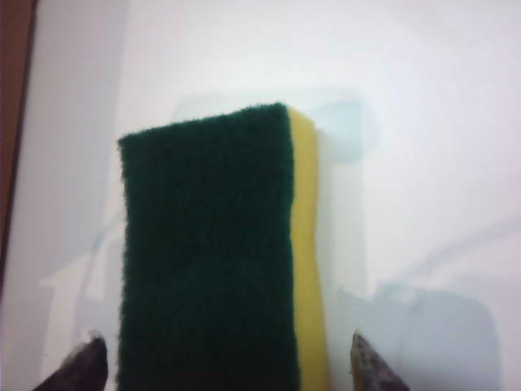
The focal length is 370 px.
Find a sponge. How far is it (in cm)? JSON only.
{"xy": [221, 305], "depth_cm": 12.0}
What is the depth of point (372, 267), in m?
0.128
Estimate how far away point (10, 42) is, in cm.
21.2
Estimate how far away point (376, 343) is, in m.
0.125
